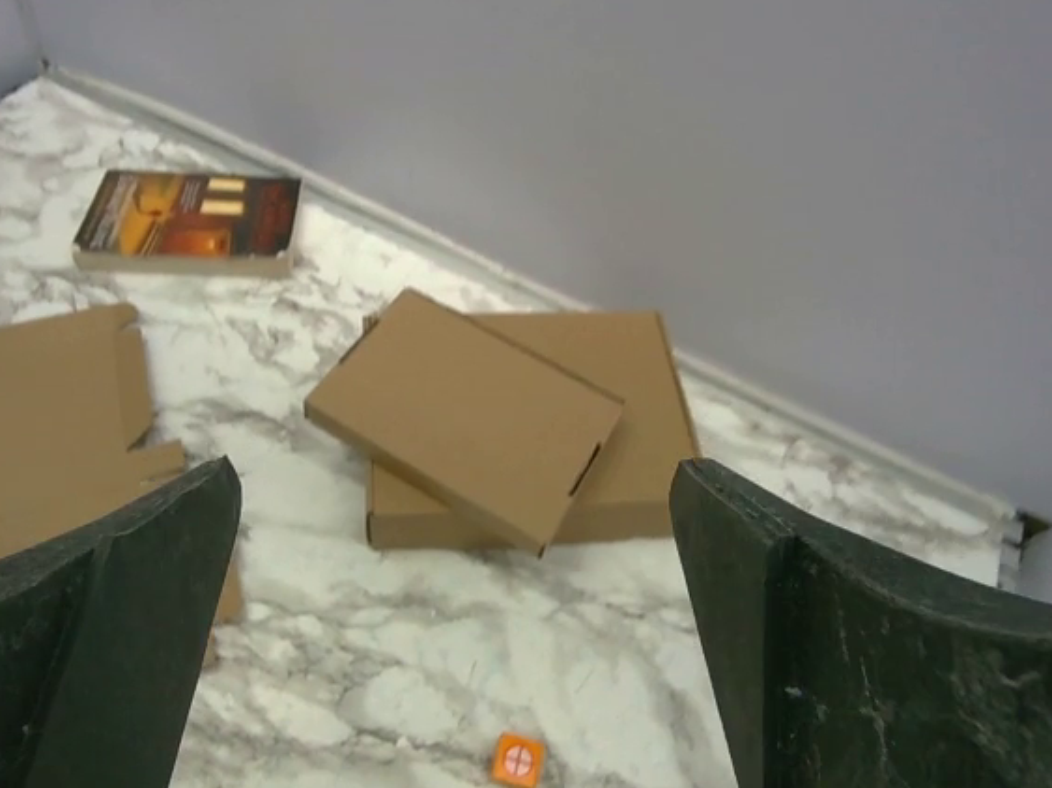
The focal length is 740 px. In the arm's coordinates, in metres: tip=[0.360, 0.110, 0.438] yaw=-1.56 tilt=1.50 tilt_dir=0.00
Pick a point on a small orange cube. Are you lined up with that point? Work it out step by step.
Small orange cube: at (518, 759)
Spot straight below the gripper: (411, 769)
Gap right in the picture ≈ 0.068 m
Gap up in the picture ≈ 0.002 m
Picture right, in the arm's axes = (cos(yaw), sin(yaw)) = (cos(-1.56), sin(-1.56)) = (0.011, -1.000)
Picture up, in the arm's axes = (-sin(yaw), cos(yaw)) = (1.000, 0.011)
Move = gap right * picture right + gap up * picture up = 0.068 * (0.011, -1.000) + 0.002 * (1.000, 0.011) = (0.003, -0.068) m
Goal = tip + move = (0.360, 0.110) + (0.003, -0.068) = (0.363, 0.042) m
Distance to move = sqrt(0.003^2 + (-0.068)^2) = 0.068 m
Lined up (within 0.02 m)? 0.068 >= 0.02, so no
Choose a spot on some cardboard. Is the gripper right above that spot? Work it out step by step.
Cardboard: at (481, 422)
Spot straight below the gripper: (411, 769)
Gap right in the picture ≈ 0.040 m
Gap up in the picture ≈ 0.214 m
Picture right, in the arm's axes = (cos(yaw), sin(yaw)) = (cos(-1.56), sin(-1.56)) = (0.011, -1.000)
Picture up, in the arm's axes = (-sin(yaw), cos(yaw)) = (1.000, 0.011)
Move = gap right * picture right + gap up * picture up = 0.040 * (0.011, -1.000) + 0.214 * (1.000, 0.011) = (0.214, -0.038) m
Goal = tip + move = (0.360, 0.110) + (0.214, -0.038) = (0.574, 0.072) m
Distance to move = sqrt(0.214^2 + (-0.038)^2) = 0.217 m
Lined up (within 0.02 m)? 0.217 >= 0.02, so no
